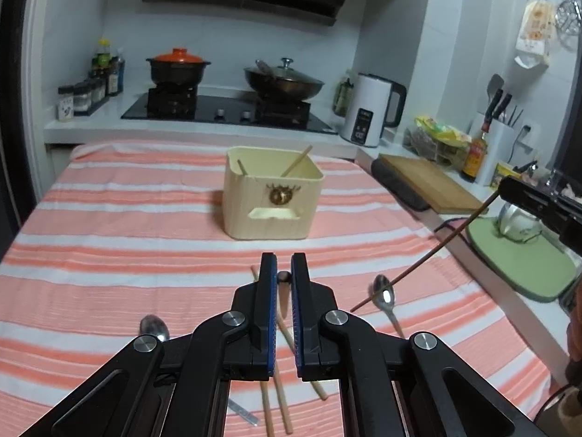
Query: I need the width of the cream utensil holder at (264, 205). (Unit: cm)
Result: 16.2 centimetres
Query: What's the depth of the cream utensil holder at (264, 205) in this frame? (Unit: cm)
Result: 46.8 centimetres
